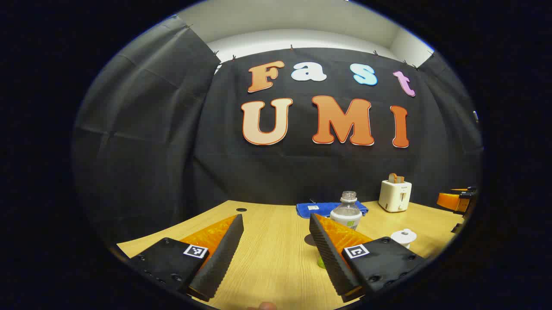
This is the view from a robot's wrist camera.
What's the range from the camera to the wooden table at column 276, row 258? Roughly 26.4 centimeters.
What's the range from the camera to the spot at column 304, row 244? Roughly 33.6 centimeters.
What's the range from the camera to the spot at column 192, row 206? Roughly 85.0 centimeters.
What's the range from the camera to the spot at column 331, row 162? Roughly 77.2 centimeters.
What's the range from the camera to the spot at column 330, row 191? Roughly 77.6 centimeters.
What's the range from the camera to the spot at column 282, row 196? Roughly 81.6 centimeters.
